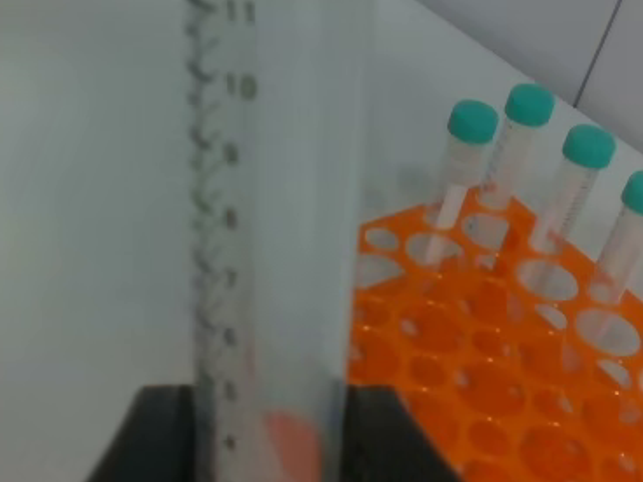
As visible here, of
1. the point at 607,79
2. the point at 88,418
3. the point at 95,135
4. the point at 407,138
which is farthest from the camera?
the point at 607,79

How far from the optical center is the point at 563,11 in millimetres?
757

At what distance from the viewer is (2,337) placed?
0.48 meters

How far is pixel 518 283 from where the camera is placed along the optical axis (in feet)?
1.69

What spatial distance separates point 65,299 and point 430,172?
24.9cm

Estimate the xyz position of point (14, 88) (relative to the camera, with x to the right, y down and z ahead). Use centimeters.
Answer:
(-18.4, -9.2, 62.5)

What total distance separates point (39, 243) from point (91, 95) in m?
0.14

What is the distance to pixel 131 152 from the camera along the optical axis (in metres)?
0.60

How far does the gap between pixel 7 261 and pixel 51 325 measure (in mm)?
49

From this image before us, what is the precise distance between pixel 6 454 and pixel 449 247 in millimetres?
227

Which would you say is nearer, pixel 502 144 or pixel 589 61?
pixel 502 144

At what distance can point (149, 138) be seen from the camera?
613 mm

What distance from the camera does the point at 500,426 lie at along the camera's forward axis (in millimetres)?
436

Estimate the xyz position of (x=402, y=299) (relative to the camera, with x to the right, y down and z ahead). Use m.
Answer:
(0.037, 0.027, 0.493)

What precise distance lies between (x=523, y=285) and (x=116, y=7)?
0.36 m

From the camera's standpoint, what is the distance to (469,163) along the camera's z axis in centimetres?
50.3

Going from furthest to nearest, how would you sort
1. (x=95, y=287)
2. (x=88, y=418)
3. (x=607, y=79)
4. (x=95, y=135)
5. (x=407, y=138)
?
1. (x=607, y=79)
2. (x=407, y=138)
3. (x=95, y=135)
4. (x=95, y=287)
5. (x=88, y=418)

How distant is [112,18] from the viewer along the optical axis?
70.9 cm

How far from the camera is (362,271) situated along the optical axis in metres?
0.52

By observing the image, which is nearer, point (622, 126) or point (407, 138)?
point (407, 138)

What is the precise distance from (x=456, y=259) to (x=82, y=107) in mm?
246

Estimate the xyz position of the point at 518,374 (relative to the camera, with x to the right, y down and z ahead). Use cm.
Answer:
(8.2, 5.6, 46.4)

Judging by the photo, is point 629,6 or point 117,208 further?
point 629,6
